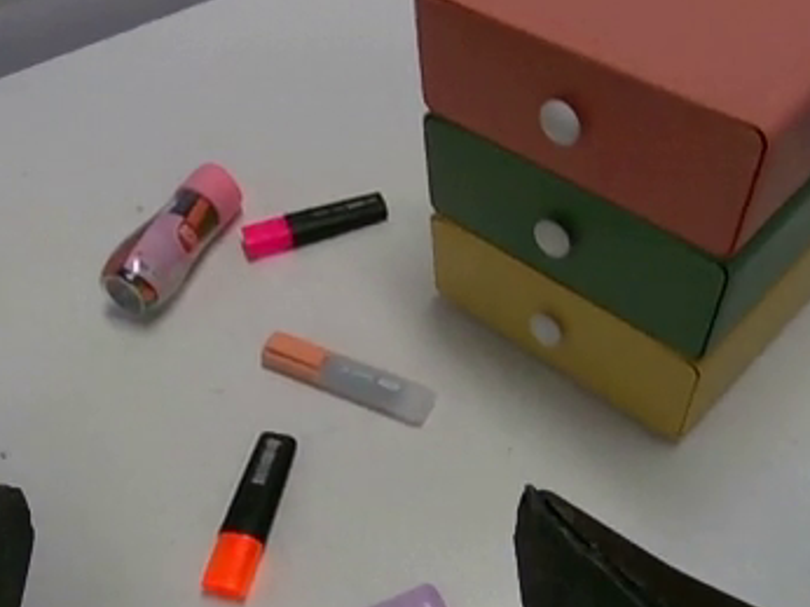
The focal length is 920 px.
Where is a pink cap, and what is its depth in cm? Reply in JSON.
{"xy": [209, 181], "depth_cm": 66.3}
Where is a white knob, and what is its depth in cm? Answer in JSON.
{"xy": [558, 118], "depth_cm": 41.9}
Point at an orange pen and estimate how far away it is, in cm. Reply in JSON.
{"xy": [230, 570], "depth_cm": 50.4}
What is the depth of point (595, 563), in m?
0.11
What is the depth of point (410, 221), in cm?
66.4
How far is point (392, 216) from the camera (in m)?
0.67
